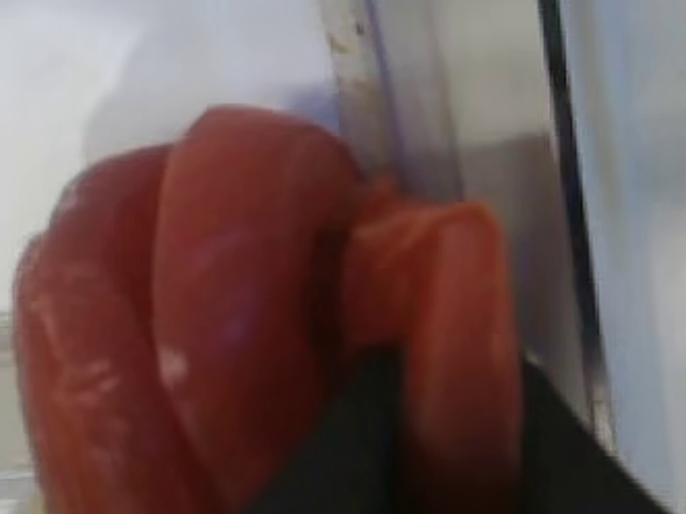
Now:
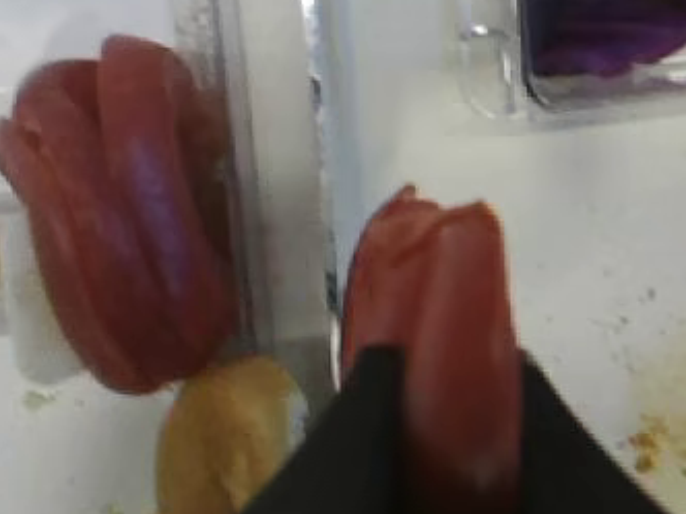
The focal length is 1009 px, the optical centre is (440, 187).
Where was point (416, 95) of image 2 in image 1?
out of view
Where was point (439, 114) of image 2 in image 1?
out of view
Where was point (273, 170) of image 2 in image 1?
hidden
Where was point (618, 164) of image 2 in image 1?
out of view
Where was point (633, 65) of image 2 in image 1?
out of view
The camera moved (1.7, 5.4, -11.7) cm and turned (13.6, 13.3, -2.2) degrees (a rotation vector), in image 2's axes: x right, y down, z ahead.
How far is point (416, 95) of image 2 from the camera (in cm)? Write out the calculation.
In image 1: out of view, so can't triangulate
Estimated depth ~ 27.0 cm
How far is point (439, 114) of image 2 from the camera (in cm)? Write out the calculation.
In image 1: out of view, so can't triangulate
Estimated depth ~ 27.1 cm
